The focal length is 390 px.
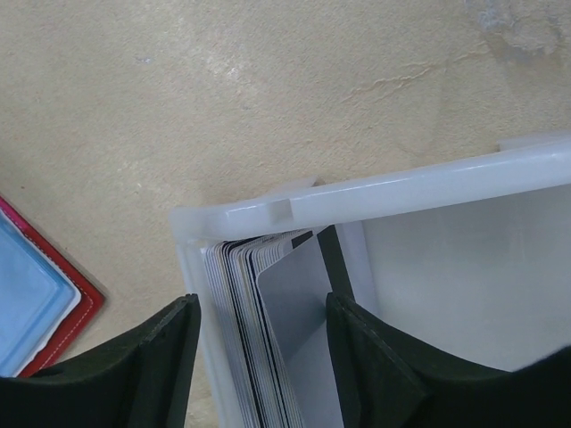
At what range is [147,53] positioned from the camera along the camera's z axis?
18.2 cm

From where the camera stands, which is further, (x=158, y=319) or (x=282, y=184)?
(x=282, y=184)

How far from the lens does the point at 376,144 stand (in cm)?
17.7

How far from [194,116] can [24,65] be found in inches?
3.69

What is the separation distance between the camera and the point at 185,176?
189mm

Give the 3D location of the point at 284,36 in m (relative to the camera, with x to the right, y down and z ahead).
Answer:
(-0.001, -0.080, 0.174)

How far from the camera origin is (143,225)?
19.5 centimetres

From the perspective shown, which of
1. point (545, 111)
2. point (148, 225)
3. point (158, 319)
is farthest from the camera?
point (148, 225)

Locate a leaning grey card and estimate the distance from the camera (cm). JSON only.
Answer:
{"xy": [293, 304], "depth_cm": 13.3}

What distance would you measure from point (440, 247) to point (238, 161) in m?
0.102

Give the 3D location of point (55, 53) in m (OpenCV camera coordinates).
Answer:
(-0.115, -0.080, 0.187)

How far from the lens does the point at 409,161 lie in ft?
0.578

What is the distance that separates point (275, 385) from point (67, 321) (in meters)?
0.133

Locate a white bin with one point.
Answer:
(417,183)

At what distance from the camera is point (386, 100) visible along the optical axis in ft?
0.569

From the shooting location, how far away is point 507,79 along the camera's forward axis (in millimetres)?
167

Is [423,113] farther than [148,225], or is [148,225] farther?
[148,225]

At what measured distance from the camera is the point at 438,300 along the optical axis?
0.183m
